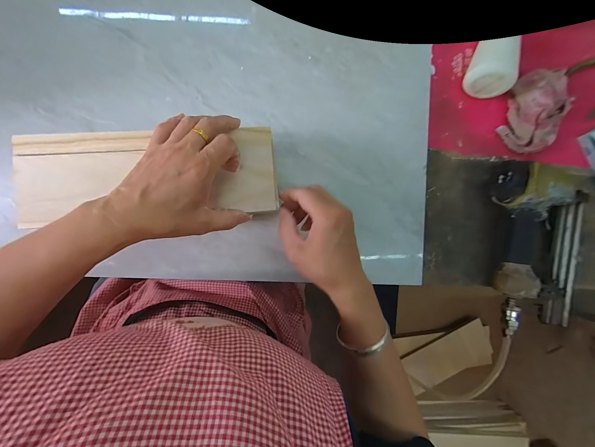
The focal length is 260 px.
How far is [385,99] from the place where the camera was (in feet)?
1.252

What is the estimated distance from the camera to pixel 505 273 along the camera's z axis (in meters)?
0.378

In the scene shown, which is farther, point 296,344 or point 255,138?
point 296,344

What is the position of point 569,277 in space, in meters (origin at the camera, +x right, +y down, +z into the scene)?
(0.415, 0.082, 0.391)

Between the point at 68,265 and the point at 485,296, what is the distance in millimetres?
803

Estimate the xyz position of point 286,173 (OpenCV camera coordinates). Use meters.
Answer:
(-0.015, -0.072, 0.367)

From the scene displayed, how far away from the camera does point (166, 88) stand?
0.353 metres

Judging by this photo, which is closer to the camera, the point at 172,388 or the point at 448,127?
the point at 172,388

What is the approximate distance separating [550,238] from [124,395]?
1.855 ft

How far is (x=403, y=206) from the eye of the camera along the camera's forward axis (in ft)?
1.269

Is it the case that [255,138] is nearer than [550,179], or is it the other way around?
[255,138]

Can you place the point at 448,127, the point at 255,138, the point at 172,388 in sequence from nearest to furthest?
1. the point at 172,388
2. the point at 255,138
3. the point at 448,127

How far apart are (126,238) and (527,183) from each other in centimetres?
48.6

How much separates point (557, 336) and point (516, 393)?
17.8cm

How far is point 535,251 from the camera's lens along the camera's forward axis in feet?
1.291

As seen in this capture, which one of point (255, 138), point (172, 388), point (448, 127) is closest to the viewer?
point (172, 388)

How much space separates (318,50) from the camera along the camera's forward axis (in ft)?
1.232

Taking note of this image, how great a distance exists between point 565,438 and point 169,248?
2.873 ft

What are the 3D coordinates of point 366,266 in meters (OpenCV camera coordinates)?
(0.102, 0.064, 0.380)

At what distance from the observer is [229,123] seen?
0.950 feet

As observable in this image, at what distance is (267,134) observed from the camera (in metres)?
0.310

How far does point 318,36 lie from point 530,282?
18.20 inches

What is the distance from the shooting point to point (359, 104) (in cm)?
37.8
